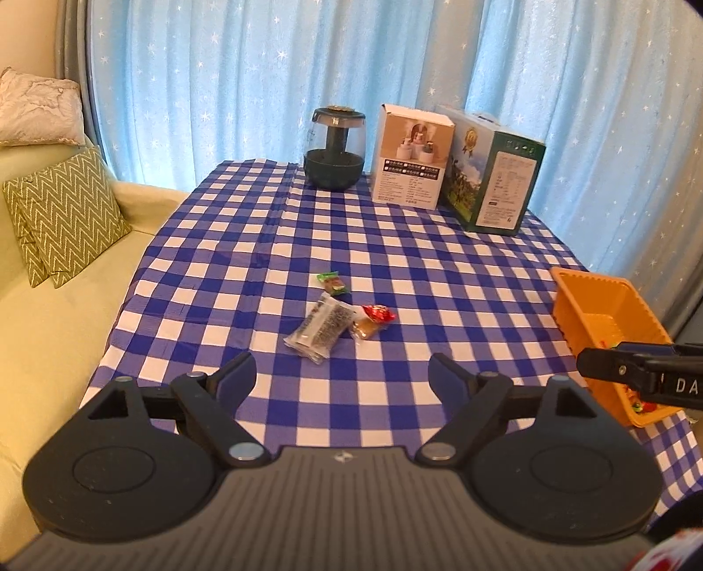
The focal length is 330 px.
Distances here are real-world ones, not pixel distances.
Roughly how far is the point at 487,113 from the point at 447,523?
959 mm

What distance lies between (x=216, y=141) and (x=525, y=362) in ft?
3.440

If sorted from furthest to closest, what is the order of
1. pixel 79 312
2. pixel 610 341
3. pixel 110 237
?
1. pixel 110 237
2. pixel 79 312
3. pixel 610 341

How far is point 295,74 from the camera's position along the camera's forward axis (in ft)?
2.602

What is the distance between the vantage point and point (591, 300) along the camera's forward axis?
432 mm

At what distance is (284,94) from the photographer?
2.753 ft

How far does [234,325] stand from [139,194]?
0.941 metres

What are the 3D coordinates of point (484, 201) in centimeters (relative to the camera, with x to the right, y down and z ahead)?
(26.3, -14.1, 55.9)

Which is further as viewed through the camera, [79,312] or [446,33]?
[79,312]

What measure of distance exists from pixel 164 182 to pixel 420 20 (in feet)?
3.500

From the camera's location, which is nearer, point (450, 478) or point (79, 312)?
point (450, 478)

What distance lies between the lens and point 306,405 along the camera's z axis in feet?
0.949

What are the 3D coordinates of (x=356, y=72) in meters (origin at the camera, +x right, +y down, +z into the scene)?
(0.038, -0.555, 0.766)

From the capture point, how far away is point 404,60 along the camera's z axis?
767mm

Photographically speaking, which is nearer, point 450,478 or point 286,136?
point 450,478

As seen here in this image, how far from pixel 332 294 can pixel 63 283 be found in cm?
97.0

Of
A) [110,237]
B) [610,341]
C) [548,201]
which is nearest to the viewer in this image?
[610,341]

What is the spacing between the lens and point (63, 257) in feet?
2.536

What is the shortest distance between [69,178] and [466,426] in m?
1.236

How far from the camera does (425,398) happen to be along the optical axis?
1.014ft

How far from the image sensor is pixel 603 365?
0.147 m

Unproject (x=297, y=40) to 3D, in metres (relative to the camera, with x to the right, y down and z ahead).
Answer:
(-0.124, -0.658, 0.730)

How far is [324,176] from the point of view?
2.105 feet
